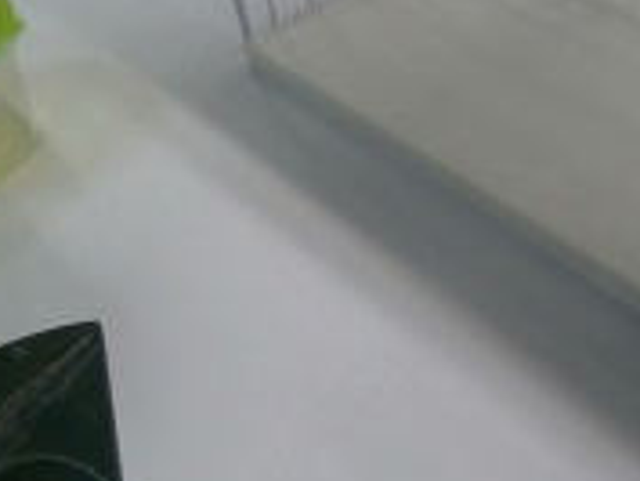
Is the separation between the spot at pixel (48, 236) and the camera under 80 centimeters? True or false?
True
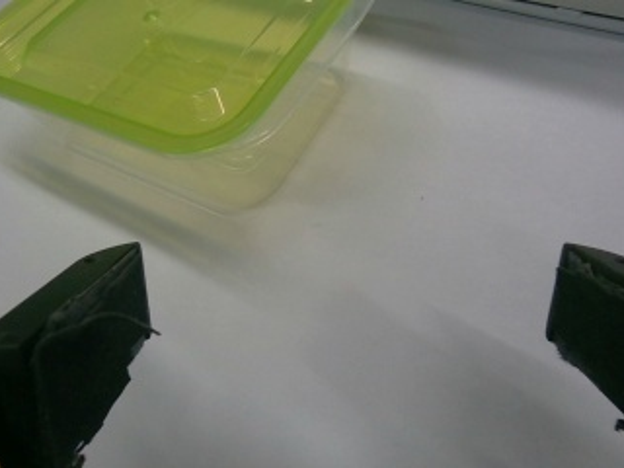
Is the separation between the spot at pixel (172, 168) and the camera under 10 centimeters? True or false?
False
